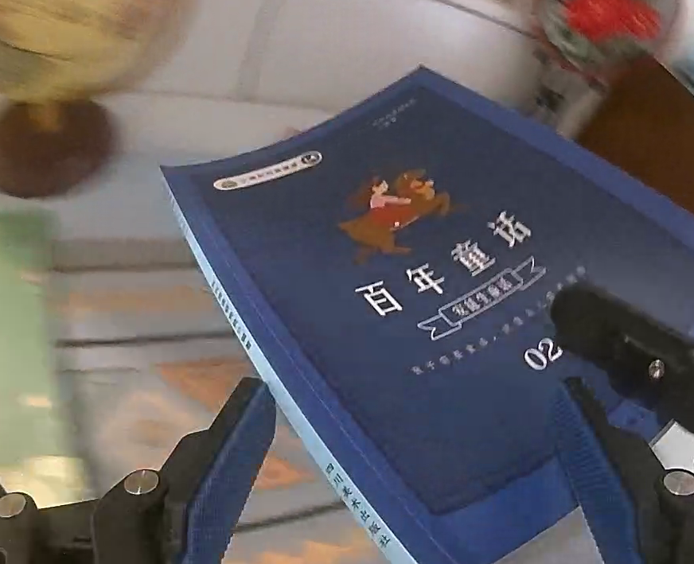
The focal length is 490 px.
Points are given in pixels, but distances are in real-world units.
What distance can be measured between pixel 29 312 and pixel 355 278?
0.809 feet

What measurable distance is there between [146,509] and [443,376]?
0.096m

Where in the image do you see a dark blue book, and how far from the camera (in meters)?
(457,299), 0.161 meters

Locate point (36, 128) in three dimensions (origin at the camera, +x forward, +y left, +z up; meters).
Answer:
(0.346, 0.274, 0.126)

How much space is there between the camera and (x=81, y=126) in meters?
0.371

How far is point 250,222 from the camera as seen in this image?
19.2 cm

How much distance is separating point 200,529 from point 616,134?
2.470 ft

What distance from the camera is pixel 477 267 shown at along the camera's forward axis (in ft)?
0.552

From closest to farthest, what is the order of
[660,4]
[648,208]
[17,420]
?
[648,208], [17,420], [660,4]

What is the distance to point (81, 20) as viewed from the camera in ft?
0.727

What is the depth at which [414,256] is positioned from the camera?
0.176m

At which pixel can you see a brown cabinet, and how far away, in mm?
[679, 155], 533 mm

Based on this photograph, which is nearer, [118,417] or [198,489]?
[198,489]

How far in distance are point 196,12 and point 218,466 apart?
0.459 metres

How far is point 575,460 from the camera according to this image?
91mm

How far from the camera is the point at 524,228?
0.177 meters

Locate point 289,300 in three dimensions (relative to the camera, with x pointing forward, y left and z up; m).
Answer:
(0.162, 0.019, -0.006)

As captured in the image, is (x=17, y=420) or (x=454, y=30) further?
(x=454, y=30)

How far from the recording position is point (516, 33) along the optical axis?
1.747 ft
